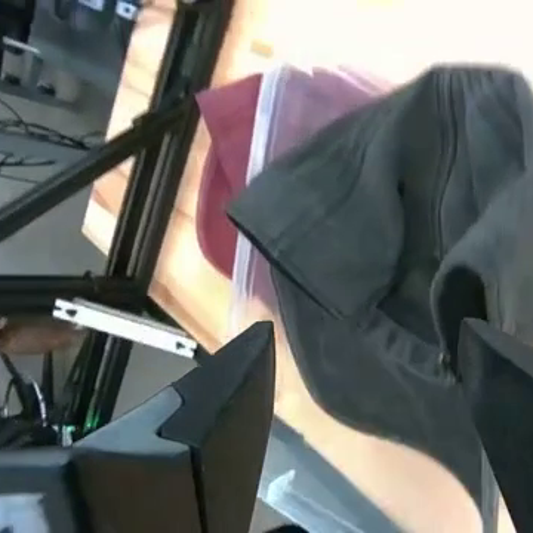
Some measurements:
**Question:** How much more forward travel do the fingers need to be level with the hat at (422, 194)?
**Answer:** 14.5 centimeters

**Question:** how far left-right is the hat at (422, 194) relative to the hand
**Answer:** right by 3.5 centimeters

